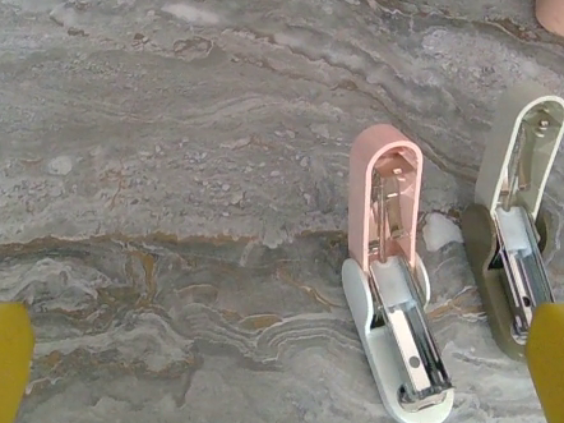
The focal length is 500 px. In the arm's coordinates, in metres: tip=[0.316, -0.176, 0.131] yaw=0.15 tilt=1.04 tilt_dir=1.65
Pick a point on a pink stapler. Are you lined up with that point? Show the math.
Pink stapler: pixel (385, 283)
Going straight down, the gripper lands at: (244, 404)
Offset right in the picture ≈ 0.053 m
Offset up in the picture ≈ 0.042 m
Picture right, in the arm's axes = (cos(yaw), sin(yaw)) = (cos(0.15), sin(0.15)) = (0.989, 0.149)
Picture up, in the arm's axes = (-sin(yaw), cos(yaw)) = (-0.149, 0.989)
Move = offset right · picture right + offset up · picture up = 0.053 · (0.989, 0.149) + 0.042 · (-0.149, 0.989) = (0.046, 0.049) m
Goal = tip + move = (0.316, -0.176) + (0.046, 0.049) = (0.362, -0.127) m
Length of the move = √(0.046² + 0.049²) = 0.067 m
Lined up (within 0.02 m)? 0.067 ≥ 0.02, so no
